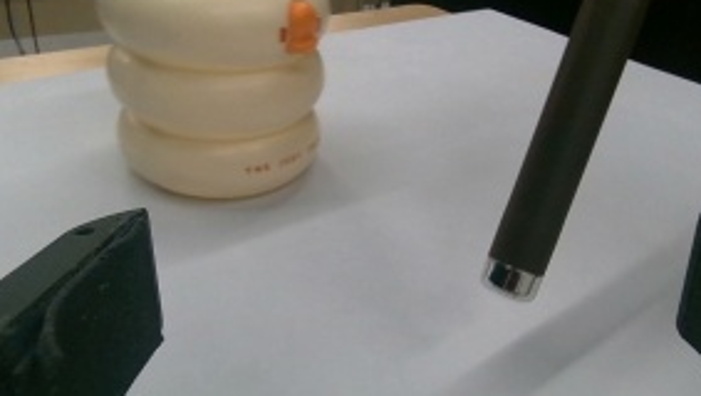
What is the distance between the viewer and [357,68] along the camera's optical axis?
437 mm

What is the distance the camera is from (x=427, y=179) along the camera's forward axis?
30.3 centimetres

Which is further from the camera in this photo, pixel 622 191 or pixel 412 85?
pixel 412 85

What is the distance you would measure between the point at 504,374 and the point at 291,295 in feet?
0.289

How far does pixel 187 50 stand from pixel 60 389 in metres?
0.178

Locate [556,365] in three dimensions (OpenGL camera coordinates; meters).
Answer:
(0.078, -0.064, -0.201)

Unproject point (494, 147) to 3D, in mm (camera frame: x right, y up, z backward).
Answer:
(92, 32, -345)

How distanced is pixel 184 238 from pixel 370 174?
10.9 cm

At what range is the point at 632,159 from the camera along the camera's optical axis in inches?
13.69

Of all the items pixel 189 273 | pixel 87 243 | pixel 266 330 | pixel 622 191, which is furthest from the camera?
pixel 622 191

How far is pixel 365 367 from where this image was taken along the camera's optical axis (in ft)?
0.629

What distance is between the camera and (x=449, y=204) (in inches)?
11.19

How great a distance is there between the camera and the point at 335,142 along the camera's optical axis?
33.0 centimetres

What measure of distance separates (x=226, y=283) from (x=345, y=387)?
0.068 m

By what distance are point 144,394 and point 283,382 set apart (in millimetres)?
45

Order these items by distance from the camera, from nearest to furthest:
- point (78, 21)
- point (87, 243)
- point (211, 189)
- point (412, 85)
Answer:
point (87, 243)
point (211, 189)
point (412, 85)
point (78, 21)

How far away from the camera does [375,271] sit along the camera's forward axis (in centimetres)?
23.5

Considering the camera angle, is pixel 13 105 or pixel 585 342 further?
pixel 13 105

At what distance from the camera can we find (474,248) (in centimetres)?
25.5

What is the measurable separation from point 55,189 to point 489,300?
21.1 centimetres

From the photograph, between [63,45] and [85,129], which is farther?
[63,45]

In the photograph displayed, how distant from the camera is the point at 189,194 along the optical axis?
0.853 ft

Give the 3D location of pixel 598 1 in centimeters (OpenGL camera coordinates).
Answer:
(7.1, 5.7, -15.5)
